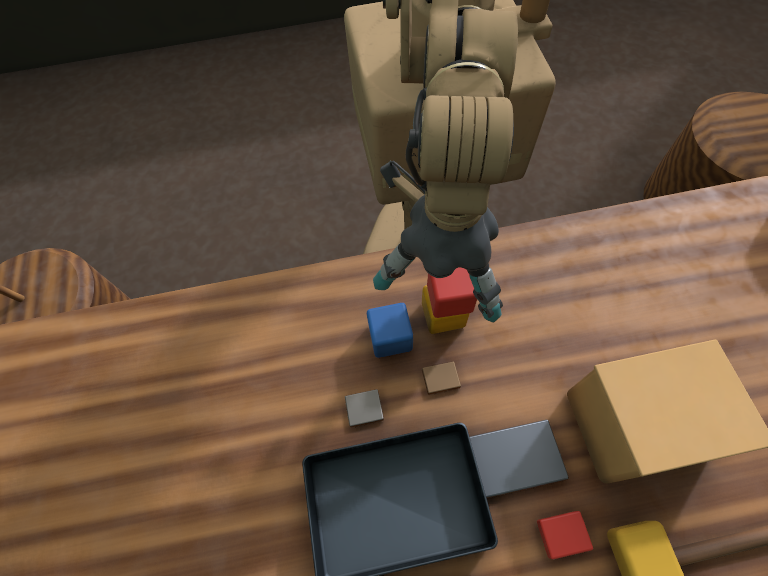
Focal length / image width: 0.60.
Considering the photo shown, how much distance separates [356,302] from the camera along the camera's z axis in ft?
2.501

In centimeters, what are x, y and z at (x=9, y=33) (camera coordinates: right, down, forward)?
(-187.5, -127.4, 234.8)

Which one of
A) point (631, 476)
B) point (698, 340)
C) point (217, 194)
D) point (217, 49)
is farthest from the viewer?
point (217, 49)

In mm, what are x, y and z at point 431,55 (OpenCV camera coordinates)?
(41, -202, 407)

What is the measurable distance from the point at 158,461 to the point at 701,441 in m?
0.693

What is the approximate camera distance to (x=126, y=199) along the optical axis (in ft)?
6.860

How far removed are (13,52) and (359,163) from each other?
6.389 feet

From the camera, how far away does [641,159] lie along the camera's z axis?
207.8 centimetres

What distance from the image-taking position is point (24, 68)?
2513 mm

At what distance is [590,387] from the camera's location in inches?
23.48

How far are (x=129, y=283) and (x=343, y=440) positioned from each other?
158.4 centimetres

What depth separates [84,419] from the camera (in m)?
0.693

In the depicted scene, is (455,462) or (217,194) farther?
(217,194)

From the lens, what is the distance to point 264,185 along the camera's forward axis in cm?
209.6

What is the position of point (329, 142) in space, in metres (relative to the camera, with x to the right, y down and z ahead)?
(-0.255, -0.682, 2.197)

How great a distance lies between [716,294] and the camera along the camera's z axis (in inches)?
29.28

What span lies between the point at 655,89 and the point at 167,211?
2357 millimetres

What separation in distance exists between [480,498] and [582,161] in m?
1.862

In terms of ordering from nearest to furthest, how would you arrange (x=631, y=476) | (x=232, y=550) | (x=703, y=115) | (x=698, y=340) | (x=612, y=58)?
(x=631, y=476), (x=232, y=550), (x=698, y=340), (x=703, y=115), (x=612, y=58)

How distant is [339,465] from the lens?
64.7 centimetres

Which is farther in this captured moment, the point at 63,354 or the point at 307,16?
the point at 307,16

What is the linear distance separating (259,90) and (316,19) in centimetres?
59.3

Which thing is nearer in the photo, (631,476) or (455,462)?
(631,476)
